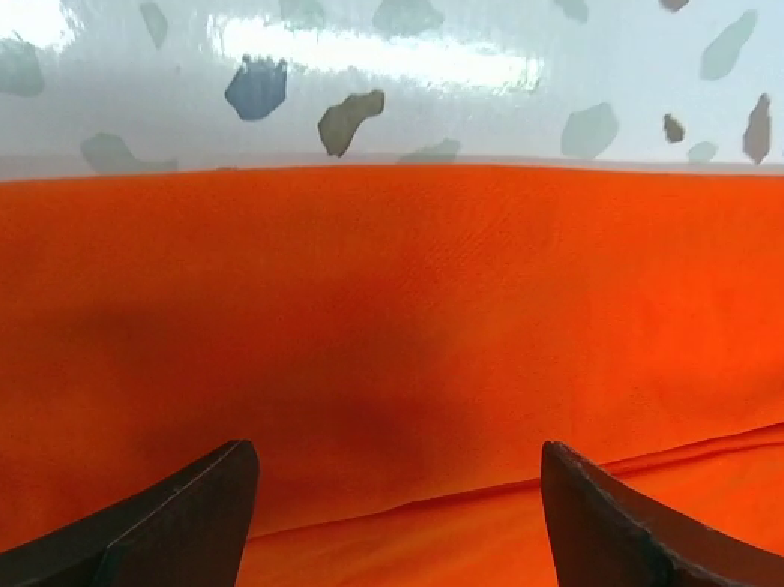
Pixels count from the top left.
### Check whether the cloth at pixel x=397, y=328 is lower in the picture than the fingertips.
No.

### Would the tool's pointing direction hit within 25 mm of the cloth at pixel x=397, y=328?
Yes.

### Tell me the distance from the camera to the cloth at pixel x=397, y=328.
161 mm.

